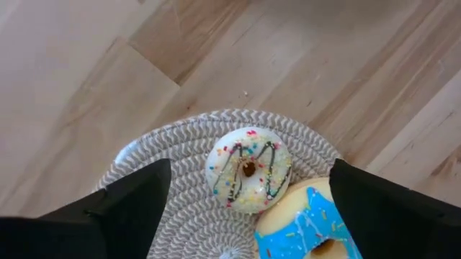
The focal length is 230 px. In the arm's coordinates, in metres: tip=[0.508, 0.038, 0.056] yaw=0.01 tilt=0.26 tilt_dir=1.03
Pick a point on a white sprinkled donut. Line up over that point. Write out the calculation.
White sprinkled donut: at (248, 161)
Where the gripper would land: (248, 164)
Gap right in the picture ≈ 0.000 m
Gap up in the picture ≈ 0.002 m
Picture right, in the arm's axes = (cos(yaw), sin(yaw)) = (cos(0.01), sin(0.01)) = (1.000, 0.010)
Picture up, in the arm's axes = (-sin(yaw), cos(yaw)) = (-0.010, 1.000)
Move = gap right * picture right + gap up * picture up = 0.000 * (1.000, 0.010) + 0.002 * (-0.010, 1.000) = (0.000, 0.002) m
Target = tip + move = (0.508, 0.038) + (0.000, 0.002) = (0.508, 0.040) m
Length of the move = sqrt(0.000^2 + 0.002^2) = 0.002 m
Lined up before moving (within 0.02 m)? 0.002 < 0.02, so yes
